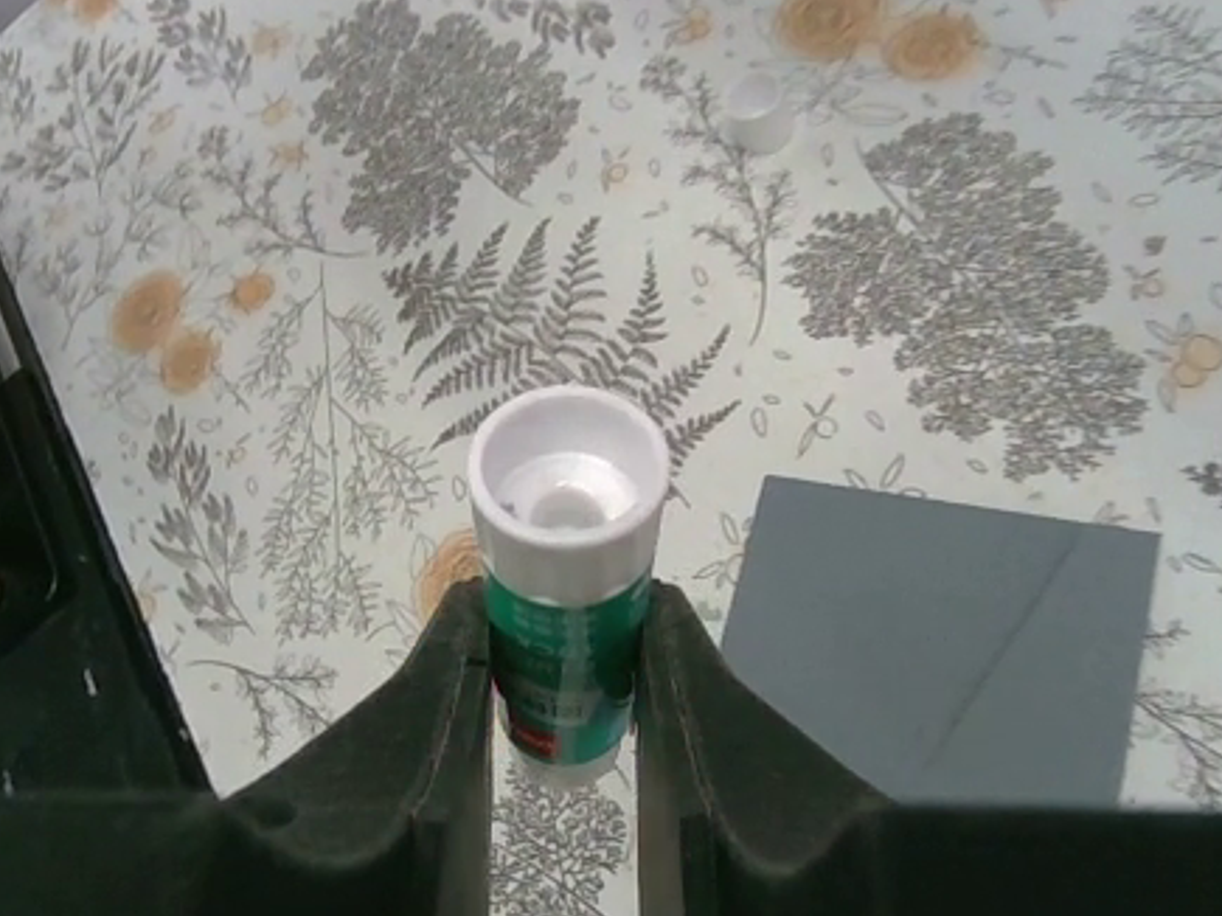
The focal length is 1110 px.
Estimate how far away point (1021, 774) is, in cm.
28.0
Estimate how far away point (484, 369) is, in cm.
39.4
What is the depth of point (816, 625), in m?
0.32
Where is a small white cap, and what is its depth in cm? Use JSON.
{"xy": [757, 110], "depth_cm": 37.3}
